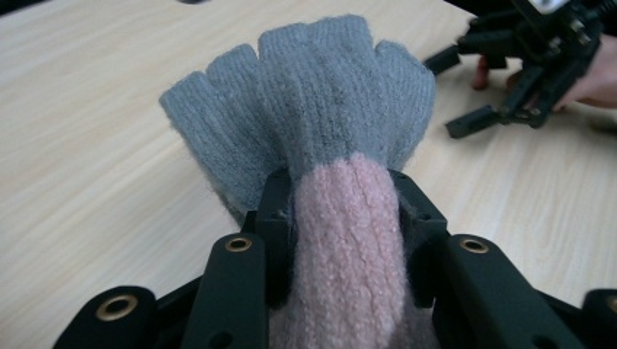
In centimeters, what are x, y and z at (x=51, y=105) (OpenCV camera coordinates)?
(-21.5, -5.8, 26.1)

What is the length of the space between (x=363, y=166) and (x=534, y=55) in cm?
26.8

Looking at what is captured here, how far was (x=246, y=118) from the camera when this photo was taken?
0.12 m

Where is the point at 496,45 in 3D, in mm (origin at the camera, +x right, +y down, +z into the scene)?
(173, -119, 289)

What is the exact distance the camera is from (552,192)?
0.916 ft

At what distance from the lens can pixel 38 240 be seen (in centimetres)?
20.2

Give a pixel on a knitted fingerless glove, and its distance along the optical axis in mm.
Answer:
(313, 109), 94 mm

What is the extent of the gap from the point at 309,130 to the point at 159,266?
16.3 centimetres

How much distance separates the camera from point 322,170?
88 millimetres

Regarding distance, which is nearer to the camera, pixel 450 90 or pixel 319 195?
pixel 319 195

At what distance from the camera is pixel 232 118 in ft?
0.41

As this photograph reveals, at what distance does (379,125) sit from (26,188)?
0.25 meters

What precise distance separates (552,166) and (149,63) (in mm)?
398

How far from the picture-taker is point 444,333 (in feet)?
0.23

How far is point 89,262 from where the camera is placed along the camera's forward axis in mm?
199

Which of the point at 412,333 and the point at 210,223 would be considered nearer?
the point at 412,333

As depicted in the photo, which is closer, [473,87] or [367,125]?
[367,125]

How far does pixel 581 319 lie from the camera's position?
6.1 cm
